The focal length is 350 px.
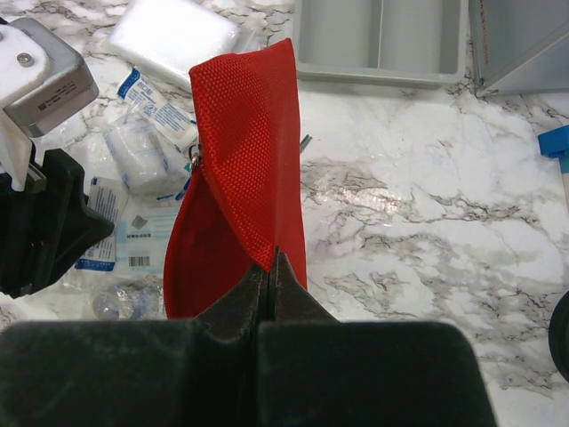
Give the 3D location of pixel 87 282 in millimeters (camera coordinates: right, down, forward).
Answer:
(-179, 60, 310)

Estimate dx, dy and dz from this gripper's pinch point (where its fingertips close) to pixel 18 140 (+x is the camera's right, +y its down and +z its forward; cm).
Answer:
(-12.0, -5.5, 1.3)

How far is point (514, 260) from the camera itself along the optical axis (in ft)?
1.032

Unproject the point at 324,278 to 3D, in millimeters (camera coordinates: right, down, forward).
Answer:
(34, 57, 313)

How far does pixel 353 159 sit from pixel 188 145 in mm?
148

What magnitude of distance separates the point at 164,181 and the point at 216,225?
0.530 ft

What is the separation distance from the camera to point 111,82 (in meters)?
0.316

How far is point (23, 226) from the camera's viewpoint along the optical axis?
0.627 feet

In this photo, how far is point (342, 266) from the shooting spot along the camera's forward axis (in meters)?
0.313

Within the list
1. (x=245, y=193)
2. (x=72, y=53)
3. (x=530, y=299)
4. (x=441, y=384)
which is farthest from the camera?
(x=530, y=299)

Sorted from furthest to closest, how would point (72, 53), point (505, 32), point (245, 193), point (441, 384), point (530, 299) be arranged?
point (530, 299) → point (505, 32) → point (72, 53) → point (245, 193) → point (441, 384)

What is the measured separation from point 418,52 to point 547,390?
0.329 m

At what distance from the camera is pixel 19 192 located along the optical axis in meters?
0.178

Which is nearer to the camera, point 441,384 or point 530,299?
point 441,384

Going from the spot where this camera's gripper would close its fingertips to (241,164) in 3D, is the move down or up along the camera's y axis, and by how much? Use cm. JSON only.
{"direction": "up", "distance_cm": 3.5}

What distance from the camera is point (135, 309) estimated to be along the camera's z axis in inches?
12.19

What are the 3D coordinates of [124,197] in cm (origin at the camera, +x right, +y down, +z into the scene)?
(-14.5, -1.6, 31.2)

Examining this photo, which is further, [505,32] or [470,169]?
[470,169]

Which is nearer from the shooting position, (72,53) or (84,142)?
(72,53)

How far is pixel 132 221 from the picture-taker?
0.311 metres

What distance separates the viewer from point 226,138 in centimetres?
10.2

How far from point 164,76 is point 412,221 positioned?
25.5cm

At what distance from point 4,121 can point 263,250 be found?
0.437ft

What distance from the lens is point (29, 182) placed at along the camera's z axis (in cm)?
17.8

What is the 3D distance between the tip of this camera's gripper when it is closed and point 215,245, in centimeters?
3.4

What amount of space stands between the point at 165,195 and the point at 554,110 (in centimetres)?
36.5

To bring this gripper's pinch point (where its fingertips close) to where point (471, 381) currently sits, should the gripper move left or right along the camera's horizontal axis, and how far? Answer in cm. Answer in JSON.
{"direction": "right", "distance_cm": 2.2}
